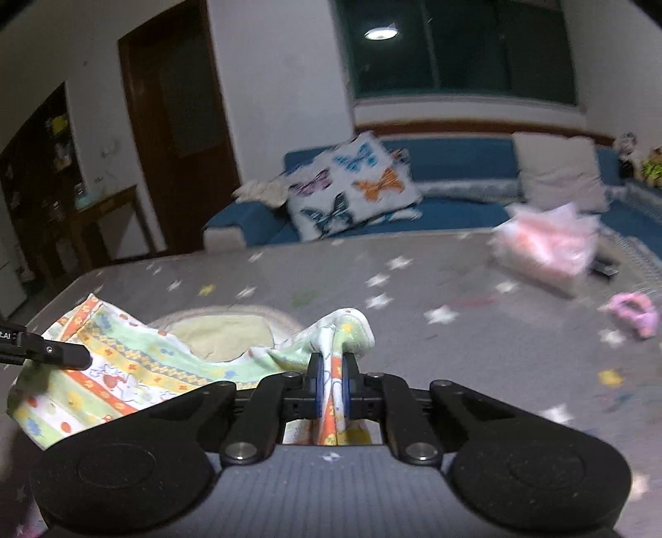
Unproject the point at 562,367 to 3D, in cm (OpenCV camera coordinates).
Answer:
(19.6, 6.9, 19.9)

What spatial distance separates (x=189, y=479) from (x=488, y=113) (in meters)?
2.561

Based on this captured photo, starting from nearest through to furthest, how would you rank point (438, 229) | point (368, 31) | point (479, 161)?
1. point (438, 229)
2. point (479, 161)
3. point (368, 31)

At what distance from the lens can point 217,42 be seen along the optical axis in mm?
1436

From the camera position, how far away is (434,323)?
11.21 inches

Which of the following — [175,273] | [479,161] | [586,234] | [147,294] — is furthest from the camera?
[479,161]

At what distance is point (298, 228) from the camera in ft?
4.616

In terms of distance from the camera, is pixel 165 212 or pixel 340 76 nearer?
pixel 340 76

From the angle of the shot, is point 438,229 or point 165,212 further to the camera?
point 165,212

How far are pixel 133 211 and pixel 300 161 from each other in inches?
62.20

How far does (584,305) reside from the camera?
0.253 metres

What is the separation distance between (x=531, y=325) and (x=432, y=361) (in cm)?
11.2

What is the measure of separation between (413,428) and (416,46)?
2708mm

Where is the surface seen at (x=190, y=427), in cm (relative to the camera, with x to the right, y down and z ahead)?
(-3.3, 3.3, 6.0)

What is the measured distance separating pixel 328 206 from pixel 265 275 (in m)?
1.016

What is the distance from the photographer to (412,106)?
193.0 cm

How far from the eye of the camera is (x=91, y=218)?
5.319 ft

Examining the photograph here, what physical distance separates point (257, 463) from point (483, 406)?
60 millimetres

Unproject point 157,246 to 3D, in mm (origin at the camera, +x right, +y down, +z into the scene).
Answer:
(-1515, -343, 2346)

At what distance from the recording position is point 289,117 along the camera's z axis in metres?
1.695

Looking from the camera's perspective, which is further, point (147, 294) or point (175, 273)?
point (175, 273)

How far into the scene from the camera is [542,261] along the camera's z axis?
28.4cm

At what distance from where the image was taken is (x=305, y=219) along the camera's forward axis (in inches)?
54.70
